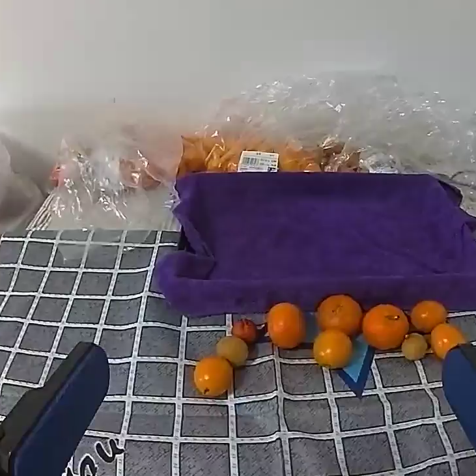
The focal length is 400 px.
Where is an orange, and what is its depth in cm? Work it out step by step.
Location: (385, 325)
Edges: (385, 304), (385, 350)
Span in the image = 350 - 304 = 46 px
Real span ≈ 4.0 cm
Distance = focal length × real span / span in the image = 400 × 4.0 / 46 = 34.8 cm
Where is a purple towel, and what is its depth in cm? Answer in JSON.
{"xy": [302, 239], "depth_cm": 46.1}
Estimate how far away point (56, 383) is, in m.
0.080
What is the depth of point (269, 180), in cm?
51.8
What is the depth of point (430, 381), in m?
0.311
